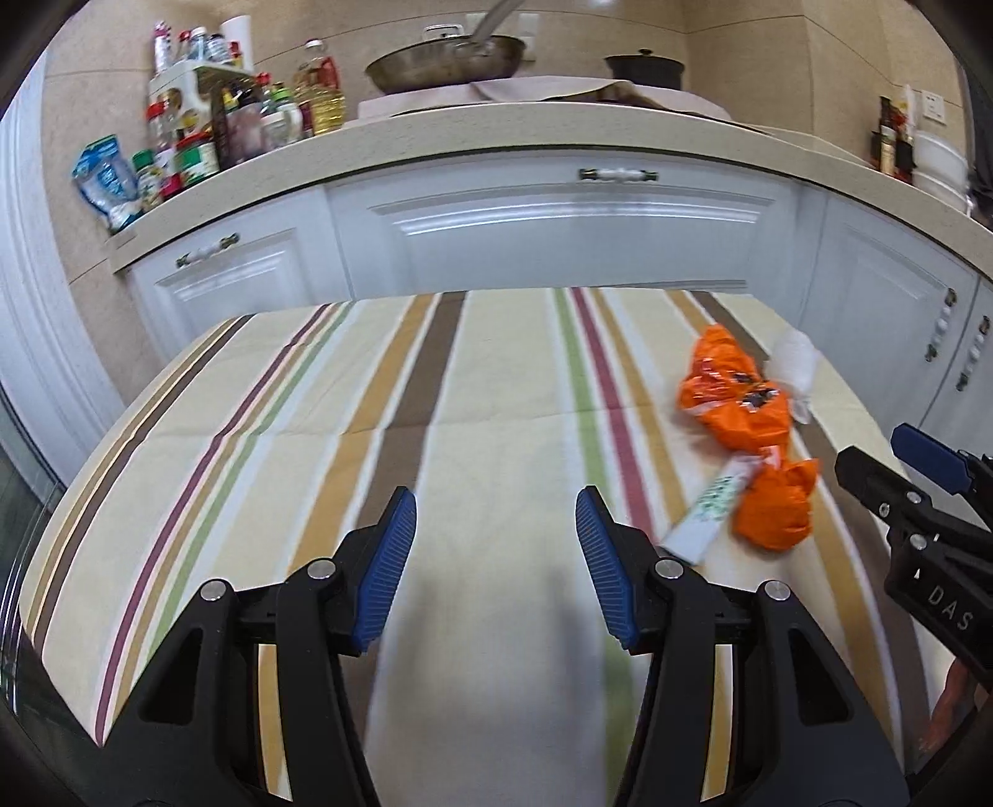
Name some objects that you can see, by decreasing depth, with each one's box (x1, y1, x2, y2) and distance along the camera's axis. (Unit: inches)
white plastic roll: [764, 328, 820, 424], 8.5 in
orange plastic bag: [678, 325, 791, 454], 7.9 in
white green packet: [662, 453, 763, 566], 6.2 in
orange plastic bag: [732, 459, 819, 551], 5.6 in

